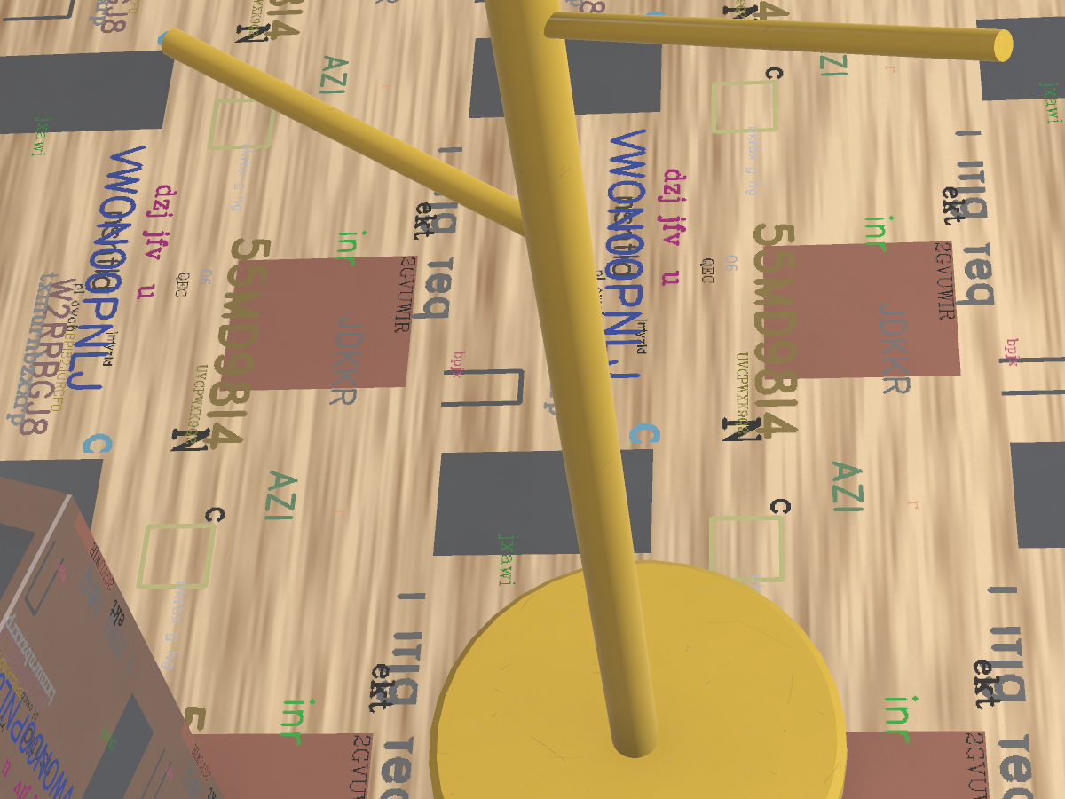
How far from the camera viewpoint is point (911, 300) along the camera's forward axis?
2.809 feet

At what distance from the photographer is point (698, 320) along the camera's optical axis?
33.90 inches

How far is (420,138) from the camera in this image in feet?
3.036

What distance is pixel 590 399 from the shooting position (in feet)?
1.913

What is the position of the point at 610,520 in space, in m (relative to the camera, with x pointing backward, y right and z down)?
(-0.631, 0.021, 0.033)

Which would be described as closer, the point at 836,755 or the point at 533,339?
the point at 836,755

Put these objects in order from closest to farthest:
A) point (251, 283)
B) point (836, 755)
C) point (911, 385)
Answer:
1. point (836, 755)
2. point (911, 385)
3. point (251, 283)

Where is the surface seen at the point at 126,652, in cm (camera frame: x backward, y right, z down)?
(-65.6, -11.4, 7.1)

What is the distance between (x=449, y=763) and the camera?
755mm

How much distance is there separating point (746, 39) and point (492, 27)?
6.5 centimetres

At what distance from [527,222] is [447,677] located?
0.281m

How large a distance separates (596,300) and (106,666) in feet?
0.612

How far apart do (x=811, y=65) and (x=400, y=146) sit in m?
0.402

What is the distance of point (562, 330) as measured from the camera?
55.9 cm

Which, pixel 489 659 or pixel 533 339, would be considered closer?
pixel 489 659

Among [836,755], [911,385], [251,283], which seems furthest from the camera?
[251,283]

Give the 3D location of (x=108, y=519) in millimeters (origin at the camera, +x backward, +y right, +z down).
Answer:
(-839, -152, 43)

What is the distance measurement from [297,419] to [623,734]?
0.628 ft

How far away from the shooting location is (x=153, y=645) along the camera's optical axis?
2.649 ft

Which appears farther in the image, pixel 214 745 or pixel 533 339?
pixel 533 339

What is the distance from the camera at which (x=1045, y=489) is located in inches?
31.71

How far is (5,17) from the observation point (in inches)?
38.88

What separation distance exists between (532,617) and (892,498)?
133mm
